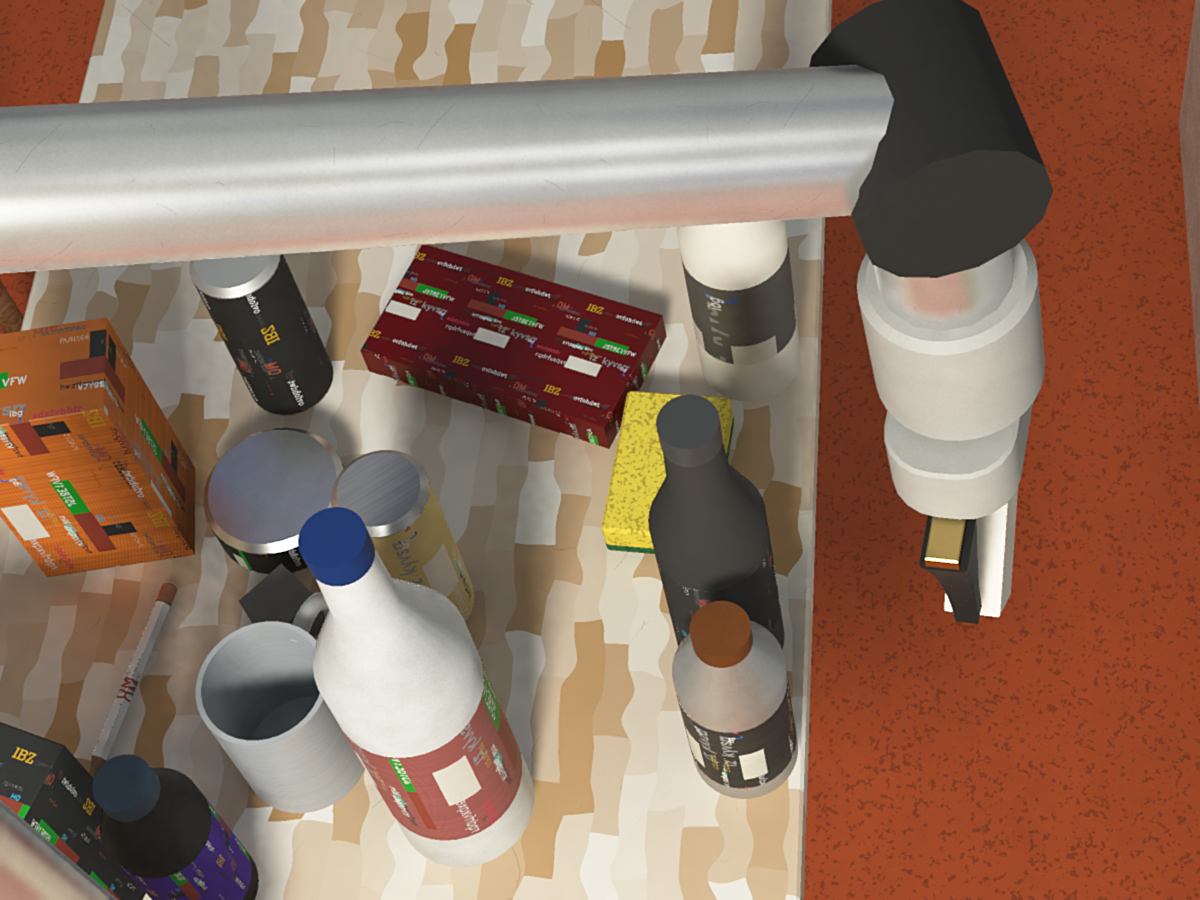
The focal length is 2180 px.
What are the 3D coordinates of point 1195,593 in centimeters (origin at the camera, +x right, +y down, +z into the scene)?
(60.6, 14.6, 221.9)

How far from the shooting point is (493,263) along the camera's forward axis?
137.7cm

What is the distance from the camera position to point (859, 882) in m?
2.112

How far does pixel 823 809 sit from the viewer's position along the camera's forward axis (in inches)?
84.85

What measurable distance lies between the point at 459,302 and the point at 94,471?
0.253m

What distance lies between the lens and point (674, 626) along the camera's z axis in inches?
46.41

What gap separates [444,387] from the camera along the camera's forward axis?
1.319 meters

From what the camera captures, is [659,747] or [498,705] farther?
[659,747]

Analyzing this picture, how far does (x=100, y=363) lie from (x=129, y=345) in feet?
0.702

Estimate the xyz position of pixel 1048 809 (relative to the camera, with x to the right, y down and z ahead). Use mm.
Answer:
(437, 350, 2123)

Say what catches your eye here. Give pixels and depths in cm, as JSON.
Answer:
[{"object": "pencil", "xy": [132, 676], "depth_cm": 124.9}, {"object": "mug", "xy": [267, 704], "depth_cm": 122.3}]

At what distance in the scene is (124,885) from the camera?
45.74 inches

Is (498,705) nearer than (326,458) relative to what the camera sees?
Yes

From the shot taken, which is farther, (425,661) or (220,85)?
(220,85)

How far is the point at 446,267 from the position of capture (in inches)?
53.10

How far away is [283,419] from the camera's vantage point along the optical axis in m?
1.338

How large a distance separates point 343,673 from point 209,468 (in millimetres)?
359

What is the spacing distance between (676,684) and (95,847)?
312mm
